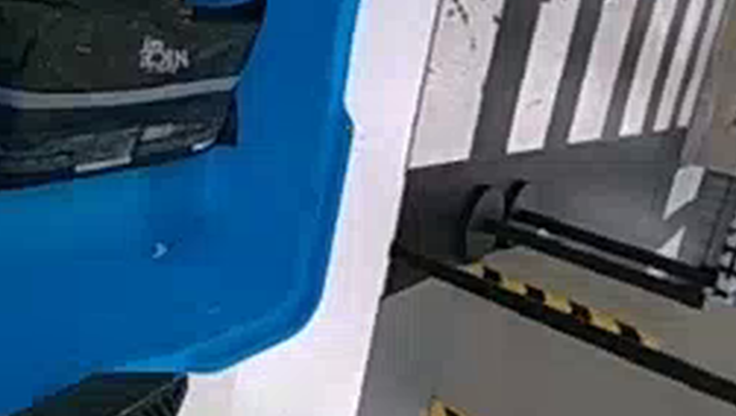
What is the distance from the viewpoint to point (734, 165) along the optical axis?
600.2cm

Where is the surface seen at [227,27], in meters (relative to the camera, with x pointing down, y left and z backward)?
(-0.079, 0.061, -0.279)

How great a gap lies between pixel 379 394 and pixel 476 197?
2.727 feet

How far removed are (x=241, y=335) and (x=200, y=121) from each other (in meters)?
0.11

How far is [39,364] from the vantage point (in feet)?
0.85

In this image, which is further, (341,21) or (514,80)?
(514,80)

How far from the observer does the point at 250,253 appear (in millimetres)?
351

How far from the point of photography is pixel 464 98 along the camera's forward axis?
2.15 m

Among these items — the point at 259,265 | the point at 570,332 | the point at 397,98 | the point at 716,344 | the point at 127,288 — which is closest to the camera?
the point at 127,288

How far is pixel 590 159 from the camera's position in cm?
358.8

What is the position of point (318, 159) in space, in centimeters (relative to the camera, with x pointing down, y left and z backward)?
(-2.5, 2.5, -32.8)

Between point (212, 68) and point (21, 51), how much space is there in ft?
0.25

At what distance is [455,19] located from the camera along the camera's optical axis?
1950mm

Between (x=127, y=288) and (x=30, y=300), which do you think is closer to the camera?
(x=30, y=300)

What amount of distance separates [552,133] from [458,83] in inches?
40.59

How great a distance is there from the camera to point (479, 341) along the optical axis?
8.477ft

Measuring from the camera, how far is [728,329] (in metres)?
2.37

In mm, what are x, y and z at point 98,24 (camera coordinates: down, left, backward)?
(-66, 97, -235)

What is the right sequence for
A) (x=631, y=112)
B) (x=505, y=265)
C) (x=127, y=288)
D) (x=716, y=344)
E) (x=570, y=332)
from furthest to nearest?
(x=631, y=112), (x=505, y=265), (x=716, y=344), (x=570, y=332), (x=127, y=288)

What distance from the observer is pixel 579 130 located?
10.666 ft

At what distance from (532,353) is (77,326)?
2.35 metres

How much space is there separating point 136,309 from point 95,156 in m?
0.08
